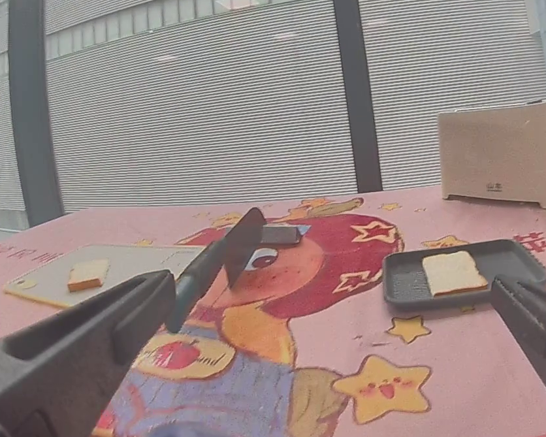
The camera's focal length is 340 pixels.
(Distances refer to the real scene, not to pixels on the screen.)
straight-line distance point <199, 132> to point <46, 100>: 89.8 cm
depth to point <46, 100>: 145.1 cm
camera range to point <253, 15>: 98.2 cm
